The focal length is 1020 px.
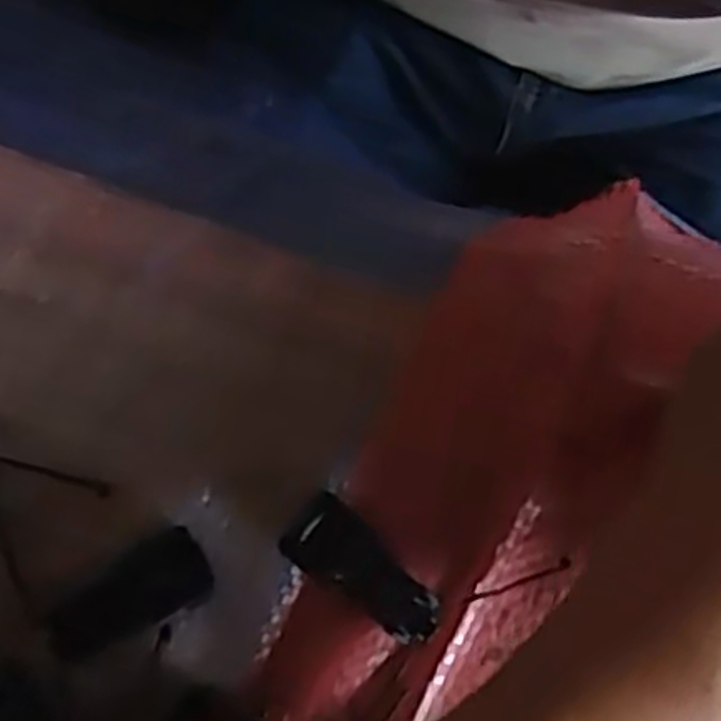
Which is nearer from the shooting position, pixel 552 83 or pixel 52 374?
pixel 52 374

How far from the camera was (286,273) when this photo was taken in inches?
12.10

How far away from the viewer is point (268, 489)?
293 millimetres

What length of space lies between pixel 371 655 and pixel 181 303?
0.12 m

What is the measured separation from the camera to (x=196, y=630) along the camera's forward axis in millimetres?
288

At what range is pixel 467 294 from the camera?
0.31m

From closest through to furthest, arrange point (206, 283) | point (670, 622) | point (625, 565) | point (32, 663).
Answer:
point (670, 622) < point (625, 565) < point (32, 663) < point (206, 283)

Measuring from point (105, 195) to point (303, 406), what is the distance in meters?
0.09

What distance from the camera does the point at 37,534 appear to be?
0.29 m

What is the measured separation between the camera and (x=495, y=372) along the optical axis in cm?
30.4

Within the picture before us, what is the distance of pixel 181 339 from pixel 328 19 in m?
0.20

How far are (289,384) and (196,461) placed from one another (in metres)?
0.04

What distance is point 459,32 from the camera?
0.43m

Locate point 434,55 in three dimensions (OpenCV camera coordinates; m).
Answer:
(0.033, -0.135, 0.445)

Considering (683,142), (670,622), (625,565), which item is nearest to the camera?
(670,622)

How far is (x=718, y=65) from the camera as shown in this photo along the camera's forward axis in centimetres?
43.5

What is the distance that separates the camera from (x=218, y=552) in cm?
29.1

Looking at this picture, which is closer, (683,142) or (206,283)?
(206,283)

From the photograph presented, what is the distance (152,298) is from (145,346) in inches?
0.60

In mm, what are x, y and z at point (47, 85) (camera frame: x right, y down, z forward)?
(-122, -107, 399)

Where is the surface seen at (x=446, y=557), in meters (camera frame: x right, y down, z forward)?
(0.024, 0.055, 0.287)

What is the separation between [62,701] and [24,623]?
24 mm

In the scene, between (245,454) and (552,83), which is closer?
(245,454)
